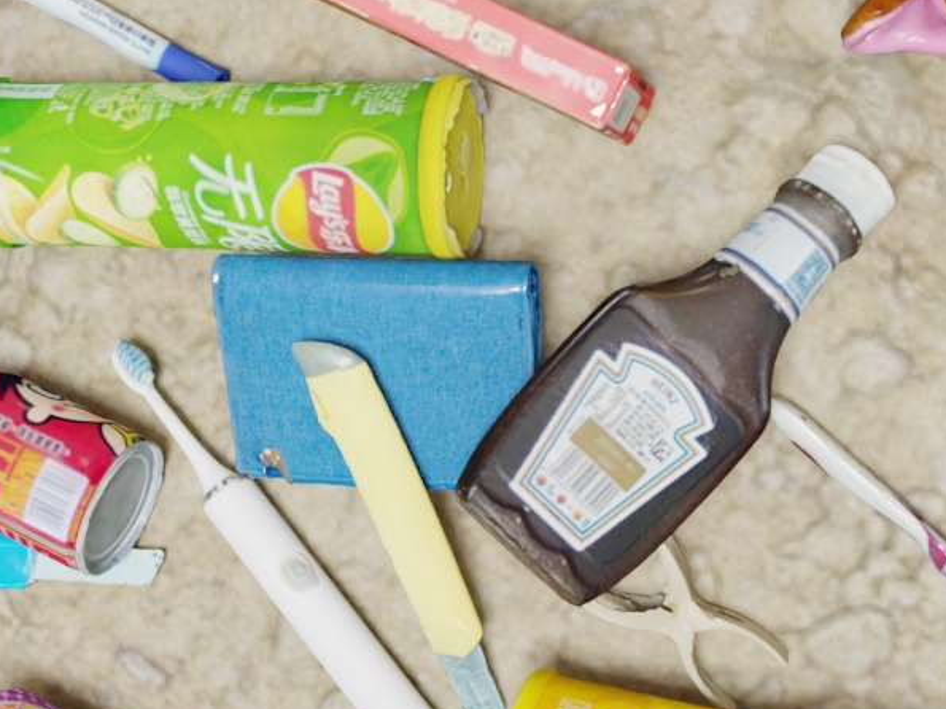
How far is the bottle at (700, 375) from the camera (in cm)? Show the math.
Endpoints: (869, 160), (510, 551)
Real span: about 20.1 cm
Span in the image = sqrt((869 - 510)^2 + (551 - 160)^2) = 531 px
Focal length: about 1460 px
Distance from the camera = focal length * real span / span in the image = 1460 * 20.1 / 531 = 55.3 cm
